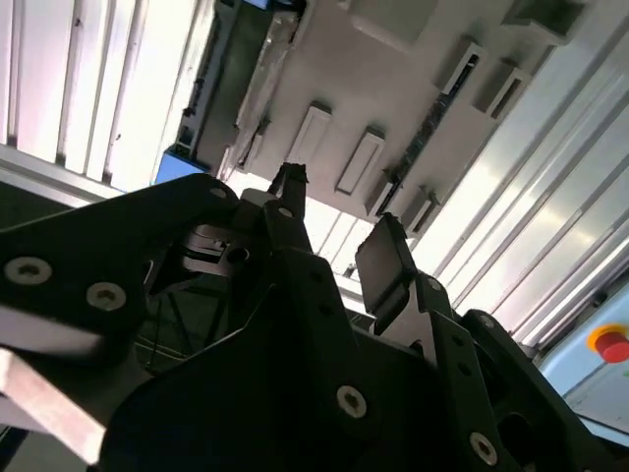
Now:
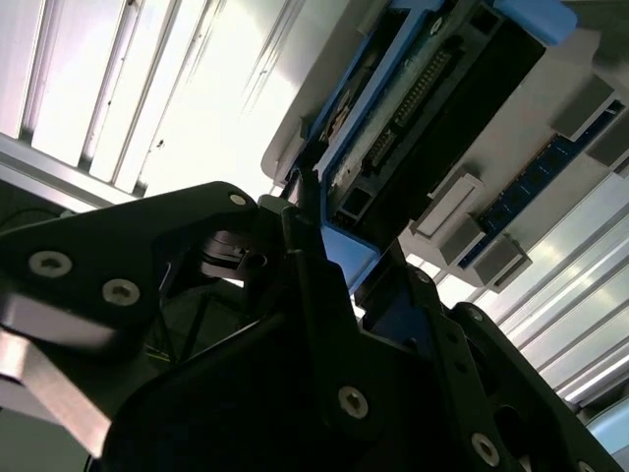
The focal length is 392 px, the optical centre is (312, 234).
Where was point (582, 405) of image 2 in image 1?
[540, 348]
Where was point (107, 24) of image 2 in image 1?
[60, 44]
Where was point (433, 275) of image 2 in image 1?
[368, 231]
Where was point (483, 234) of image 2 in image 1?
[390, 185]
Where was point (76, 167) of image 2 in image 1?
[54, 163]
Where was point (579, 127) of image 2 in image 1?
[448, 81]
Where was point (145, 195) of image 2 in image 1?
[114, 184]
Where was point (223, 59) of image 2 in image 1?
[154, 61]
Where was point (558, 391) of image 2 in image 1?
[512, 335]
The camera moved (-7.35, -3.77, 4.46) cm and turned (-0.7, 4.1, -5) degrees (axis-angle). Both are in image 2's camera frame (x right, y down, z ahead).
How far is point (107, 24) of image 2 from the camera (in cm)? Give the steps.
In image 1: (60, 44)
Lens distortion: small
Without the rotation = (60, 44) rotated by (0.7, -4.1, 5) degrees = (36, 5)
Parallax in x = 36 − 107 = -71 px
Pixels from centre = 36 − 312 = -276 px
Depth = (focal length × move right − pixels from centre × move ahead) ÷ parallax = (392 × (-7.35) − (-276) × 4.46) ÷ (-71) = (-2881.2 − (-1230.96)) ÷ (-71) = -1650.24 ÷ (-71) = 23.2 cm
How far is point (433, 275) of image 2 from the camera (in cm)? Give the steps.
In image 1: (368, 231)
Lens distortion: small
Without the rotation = (368, 231) rotated by (0.7, -4.1, 5) degrees = (340, 230)
Parallax in x = 340 − 433 = -93 px
Pixels from centre = 340 − 312 = 28 px
Depth = (focal length × move right − pixels from centre × move ahead) ÷ parallax = (392 × (-7.35) − 28 × 4.46) ÷ (-93) = (-2881.2 − 124.88) ÷ (-93) = -3006.08 ÷ (-93) = 32.3 cm
